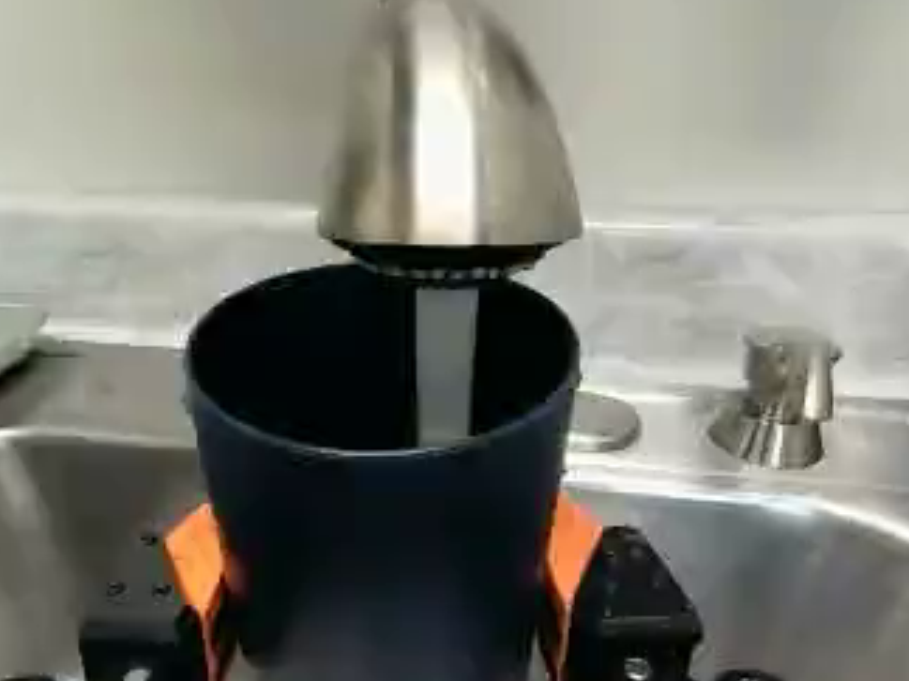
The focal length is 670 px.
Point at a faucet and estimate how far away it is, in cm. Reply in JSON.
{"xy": [769, 426], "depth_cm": 33.2}
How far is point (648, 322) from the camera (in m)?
0.412
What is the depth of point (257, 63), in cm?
41.2
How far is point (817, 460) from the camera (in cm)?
33.4
